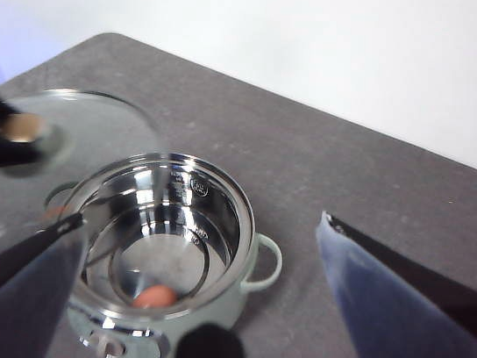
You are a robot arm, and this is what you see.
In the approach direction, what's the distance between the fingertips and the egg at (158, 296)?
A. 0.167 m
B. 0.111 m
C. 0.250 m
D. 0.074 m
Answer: C
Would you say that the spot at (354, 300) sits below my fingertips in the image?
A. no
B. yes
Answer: B
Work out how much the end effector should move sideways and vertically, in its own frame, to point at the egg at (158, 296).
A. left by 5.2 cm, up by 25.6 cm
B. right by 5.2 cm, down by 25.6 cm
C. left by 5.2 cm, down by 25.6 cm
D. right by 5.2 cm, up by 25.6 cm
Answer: C
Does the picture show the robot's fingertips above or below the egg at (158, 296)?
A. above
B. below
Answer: A
